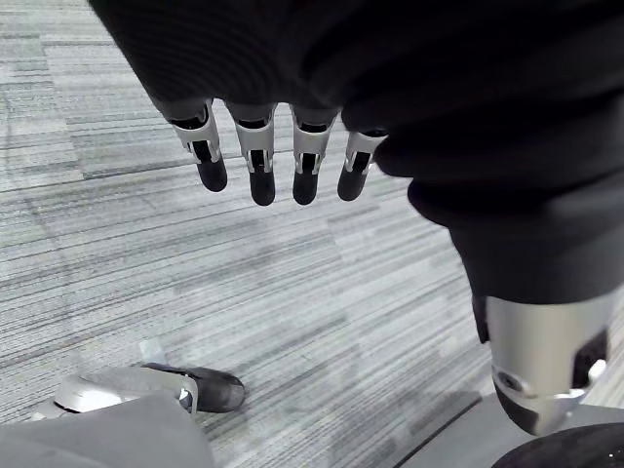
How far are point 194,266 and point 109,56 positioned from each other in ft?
1.478

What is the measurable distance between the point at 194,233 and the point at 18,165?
293 millimetres

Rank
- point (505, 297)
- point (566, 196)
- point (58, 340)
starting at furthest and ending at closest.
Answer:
point (58, 340) > point (505, 297) > point (566, 196)

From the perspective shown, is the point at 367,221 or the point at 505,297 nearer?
the point at 505,297

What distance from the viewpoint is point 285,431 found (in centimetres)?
56.0

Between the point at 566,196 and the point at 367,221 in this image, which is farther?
the point at 367,221

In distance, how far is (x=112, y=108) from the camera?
22.06 inches

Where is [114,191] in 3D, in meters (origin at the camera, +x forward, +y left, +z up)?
(0.531, 0.368, 0.093)

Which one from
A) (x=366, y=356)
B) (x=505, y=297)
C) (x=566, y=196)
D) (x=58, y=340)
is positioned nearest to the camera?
(x=566, y=196)

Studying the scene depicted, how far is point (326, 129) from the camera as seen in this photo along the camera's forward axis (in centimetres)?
12.5

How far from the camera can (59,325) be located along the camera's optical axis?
0.463 metres

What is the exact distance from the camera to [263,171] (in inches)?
6.60

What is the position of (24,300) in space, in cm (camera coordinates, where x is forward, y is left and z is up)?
(45.3, 45.5, -8.9)

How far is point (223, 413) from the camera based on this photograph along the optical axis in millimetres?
525

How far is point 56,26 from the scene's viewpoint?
0.553 metres

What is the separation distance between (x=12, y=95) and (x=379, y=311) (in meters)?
0.824

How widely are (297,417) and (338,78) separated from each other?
25.06 inches

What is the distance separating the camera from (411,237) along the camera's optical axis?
0.806 metres

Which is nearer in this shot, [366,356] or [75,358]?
[75,358]

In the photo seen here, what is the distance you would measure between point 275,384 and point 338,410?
150 mm

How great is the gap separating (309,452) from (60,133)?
0.741 metres

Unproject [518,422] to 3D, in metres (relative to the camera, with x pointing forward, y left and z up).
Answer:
(0.124, -0.084, -0.076)

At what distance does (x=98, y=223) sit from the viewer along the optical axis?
0.512 meters
